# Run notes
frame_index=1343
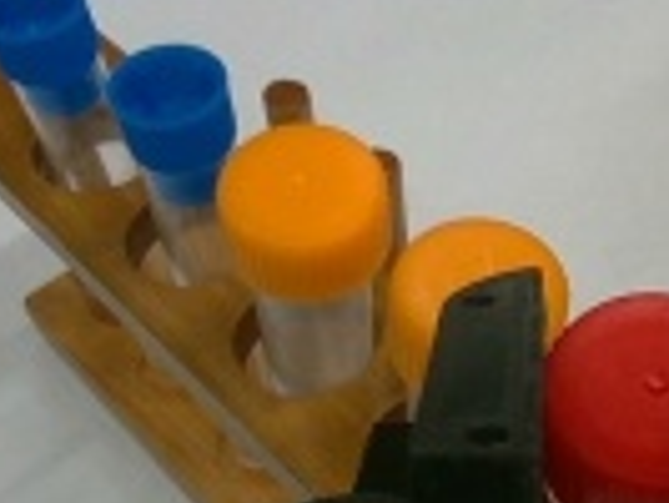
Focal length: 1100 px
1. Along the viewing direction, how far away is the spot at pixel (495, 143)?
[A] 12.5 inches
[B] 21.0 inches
A
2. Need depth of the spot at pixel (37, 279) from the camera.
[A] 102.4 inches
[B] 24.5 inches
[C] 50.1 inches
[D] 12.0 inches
D
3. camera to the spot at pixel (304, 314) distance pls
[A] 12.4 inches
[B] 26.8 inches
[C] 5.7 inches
C
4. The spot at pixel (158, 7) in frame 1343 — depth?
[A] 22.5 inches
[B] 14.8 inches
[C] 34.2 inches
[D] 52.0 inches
B
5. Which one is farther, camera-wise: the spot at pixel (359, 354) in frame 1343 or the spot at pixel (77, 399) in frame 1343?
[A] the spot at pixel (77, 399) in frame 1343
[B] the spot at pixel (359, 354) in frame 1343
A
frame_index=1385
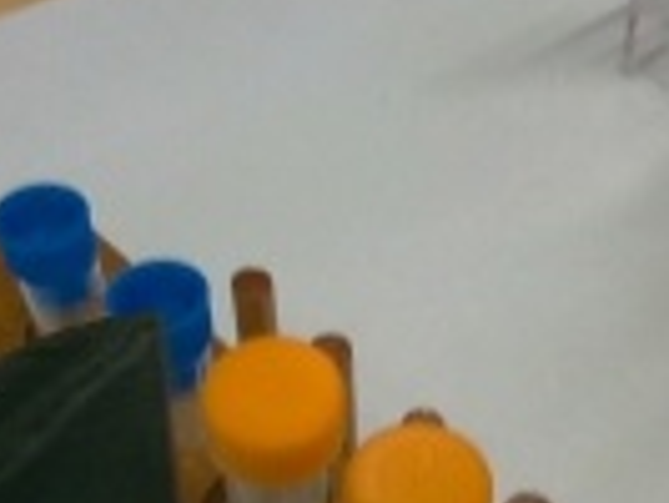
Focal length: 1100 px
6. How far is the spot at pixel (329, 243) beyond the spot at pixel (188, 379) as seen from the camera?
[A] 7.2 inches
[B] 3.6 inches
A
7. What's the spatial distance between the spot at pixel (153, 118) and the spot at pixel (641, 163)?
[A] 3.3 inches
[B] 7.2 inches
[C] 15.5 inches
B
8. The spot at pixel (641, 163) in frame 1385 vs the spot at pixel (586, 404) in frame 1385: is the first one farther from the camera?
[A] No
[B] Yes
B
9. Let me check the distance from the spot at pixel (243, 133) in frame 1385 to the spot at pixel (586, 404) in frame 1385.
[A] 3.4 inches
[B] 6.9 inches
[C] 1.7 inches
B
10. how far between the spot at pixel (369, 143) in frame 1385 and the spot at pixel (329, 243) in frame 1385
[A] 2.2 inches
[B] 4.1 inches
A
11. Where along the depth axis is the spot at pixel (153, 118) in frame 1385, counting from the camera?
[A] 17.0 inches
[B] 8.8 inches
A
